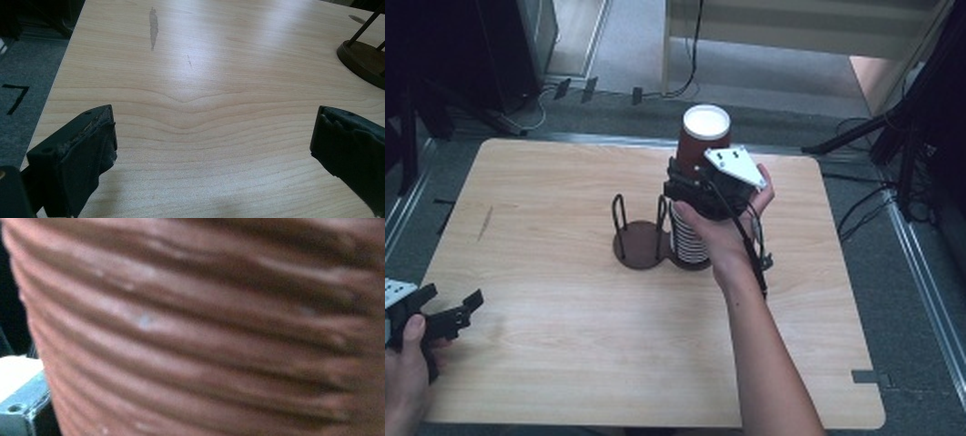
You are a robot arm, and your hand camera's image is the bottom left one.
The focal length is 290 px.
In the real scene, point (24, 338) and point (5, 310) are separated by 0.15 m, point to point.
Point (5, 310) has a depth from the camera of 1.22 m.
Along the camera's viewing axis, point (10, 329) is 1.25 m out.
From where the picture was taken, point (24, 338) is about 1.32 m away.
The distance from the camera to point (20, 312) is 1.29 m.
